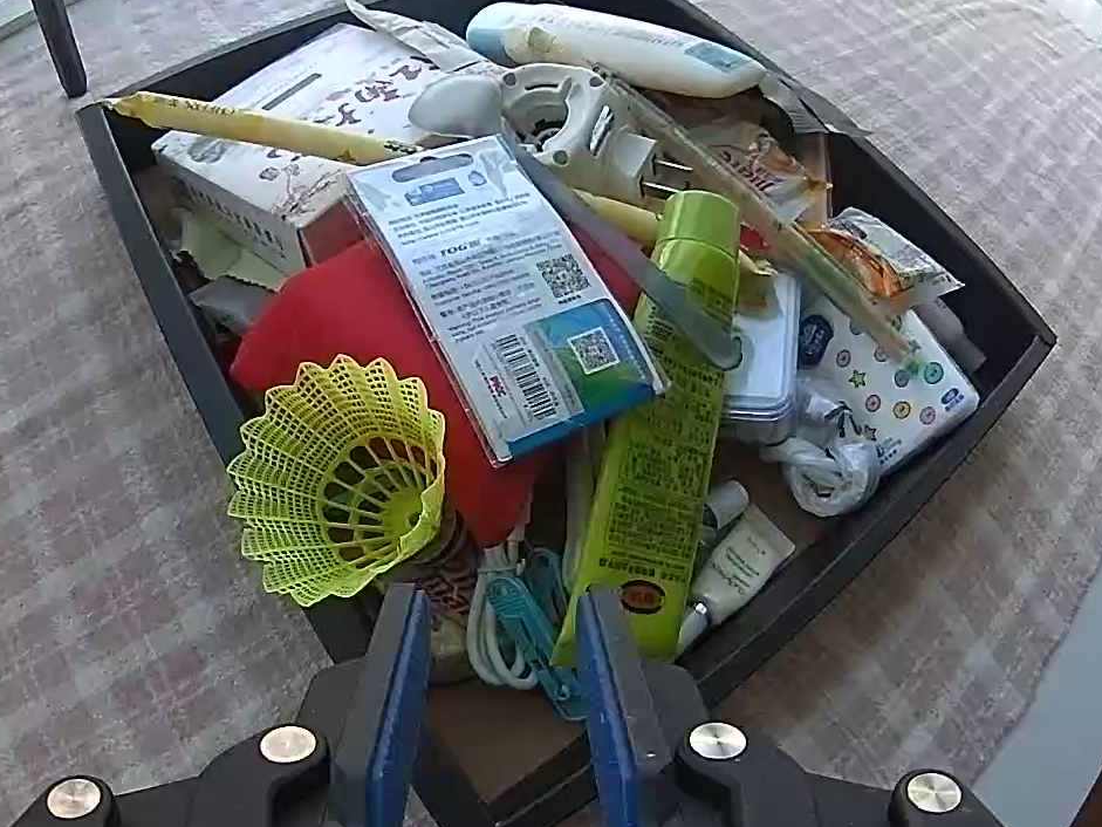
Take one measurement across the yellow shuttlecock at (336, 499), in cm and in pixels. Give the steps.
Real size ≈ 6.1 cm
Edge pixels: (336, 357), (336, 597)
Size in pixels = 597 − 357 = 240 px
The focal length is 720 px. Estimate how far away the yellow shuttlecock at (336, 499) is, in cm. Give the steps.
Depth = focal length × real size ÷ size in pixels = 720 × 6.1 ÷ 240 = 18.3 cm
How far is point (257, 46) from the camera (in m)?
0.303
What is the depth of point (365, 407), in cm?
18.7
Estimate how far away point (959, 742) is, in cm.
21.9
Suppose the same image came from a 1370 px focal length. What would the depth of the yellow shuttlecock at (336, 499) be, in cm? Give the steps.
Depth = focal length × real size ÷ size in pixels = 1370 × 6.1 ÷ 240 = 34.8 cm
